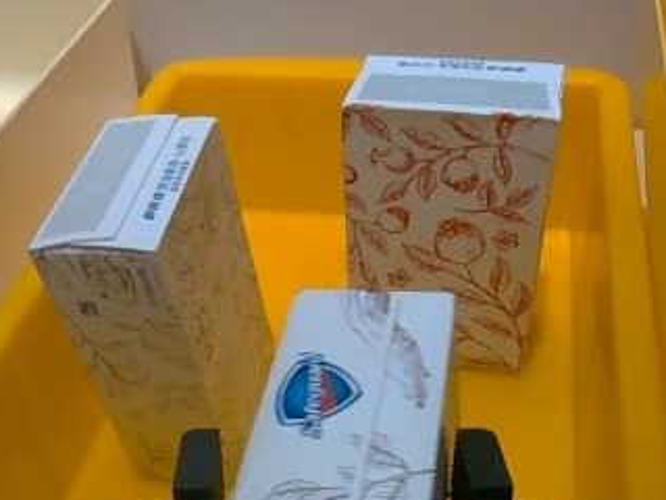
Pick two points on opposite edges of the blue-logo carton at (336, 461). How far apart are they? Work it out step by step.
True size ≈ 3.7 cm
Edges: (243, 457), (445, 466)
Apparent size = √((445 − 243)² + (466 − 457)²) = 202 px
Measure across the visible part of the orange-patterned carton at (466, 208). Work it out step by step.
True size ≈ 6.0 cm
Edges: (345, 190), (544, 220)
Apparent size = √((544 − 345)² + (220 − 190)²) = 201 px
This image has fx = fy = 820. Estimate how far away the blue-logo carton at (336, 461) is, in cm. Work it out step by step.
Depth = focal length × true size / apparent size = 820 × 3.7 / 202 = 15.0 cm
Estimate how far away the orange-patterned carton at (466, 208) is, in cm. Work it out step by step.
Depth = focal length × true size / apparent size = 820 × 6.0 / 201 = 24.5 cm
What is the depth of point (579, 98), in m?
0.299
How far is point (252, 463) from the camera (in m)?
0.150
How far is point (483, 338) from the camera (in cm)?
27.6
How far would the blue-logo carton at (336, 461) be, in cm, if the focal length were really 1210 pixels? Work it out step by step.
Depth = focal length × true size / apparent size = 1210 × 3.7 / 202 = 22.2 cm
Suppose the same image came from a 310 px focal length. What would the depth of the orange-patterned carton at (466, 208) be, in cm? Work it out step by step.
Depth = focal length × true size / apparent size = 310 × 6.0 / 201 = 9.3 cm
